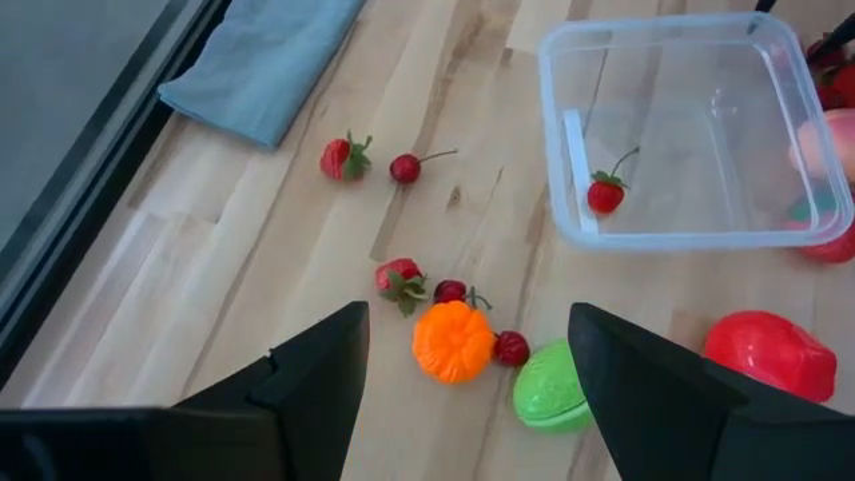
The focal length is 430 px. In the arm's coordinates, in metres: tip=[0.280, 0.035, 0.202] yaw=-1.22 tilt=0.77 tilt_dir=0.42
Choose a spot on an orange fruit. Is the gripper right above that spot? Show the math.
Orange fruit: pixel (453, 340)
Going straight down, the gripper lands at: (466, 392)
Gap right in the image ≈ -0.008 m
Gap up in the image ≈ 0.028 m
Image right, in the arm's axes = (cos(yaw), sin(yaw)) = (cos(-1.22), sin(-1.22)) = (0.344, -0.939)
Image up, in the arm's axes = (-sin(yaw), cos(yaw)) = (0.939, 0.344)
Move = gap right × image right + gap up × image up = -0.008 × (0.344, -0.939) + 0.028 × (0.939, 0.344) = (0.024, 0.017) m
Target = tip + move = (0.280, 0.035) + (0.024, 0.017) = (0.304, 0.052) m
Length of the move = √(0.024² + 0.017²) = 0.029 m
Lined up (within 0.02 m)? 0.029 ≥ 0.02, so no
